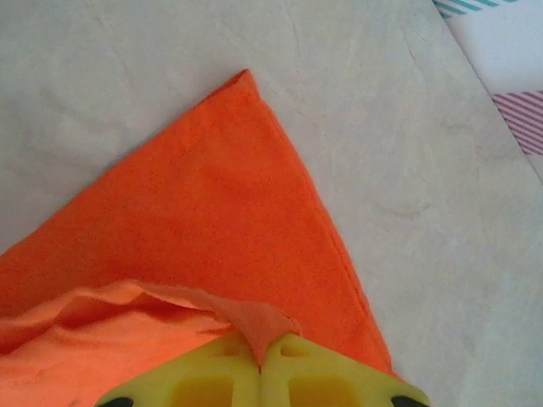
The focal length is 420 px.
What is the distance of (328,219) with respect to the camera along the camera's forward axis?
306 millimetres

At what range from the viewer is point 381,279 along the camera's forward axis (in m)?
0.348

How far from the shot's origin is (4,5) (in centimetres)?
18.8

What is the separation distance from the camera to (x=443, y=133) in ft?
1.159

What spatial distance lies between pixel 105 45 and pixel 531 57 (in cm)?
30.3

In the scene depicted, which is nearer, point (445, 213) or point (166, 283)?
point (166, 283)

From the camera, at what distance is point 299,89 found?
27.6 cm

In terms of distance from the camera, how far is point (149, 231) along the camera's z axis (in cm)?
23.9

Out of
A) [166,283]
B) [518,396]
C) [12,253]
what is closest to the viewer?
[12,253]

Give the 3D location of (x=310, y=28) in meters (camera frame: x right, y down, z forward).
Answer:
(0.026, -0.115, 0.272)

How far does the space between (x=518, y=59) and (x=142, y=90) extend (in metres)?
0.285

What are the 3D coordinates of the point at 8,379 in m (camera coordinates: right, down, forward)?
(-0.127, 0.085, 0.195)

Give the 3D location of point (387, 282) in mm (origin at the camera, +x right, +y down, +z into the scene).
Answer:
(98, 66, 353)

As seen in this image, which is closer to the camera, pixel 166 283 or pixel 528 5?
pixel 166 283

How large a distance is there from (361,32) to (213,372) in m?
0.277

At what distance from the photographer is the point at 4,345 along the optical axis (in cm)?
19.1

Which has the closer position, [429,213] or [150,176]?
[150,176]

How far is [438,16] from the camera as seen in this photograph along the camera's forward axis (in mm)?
326

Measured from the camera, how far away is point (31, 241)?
210 mm

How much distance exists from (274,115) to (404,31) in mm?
130

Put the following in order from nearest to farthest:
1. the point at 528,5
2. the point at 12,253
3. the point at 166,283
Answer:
the point at 12,253 < the point at 166,283 < the point at 528,5

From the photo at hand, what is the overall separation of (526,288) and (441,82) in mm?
272

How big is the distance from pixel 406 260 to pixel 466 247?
0.080 m
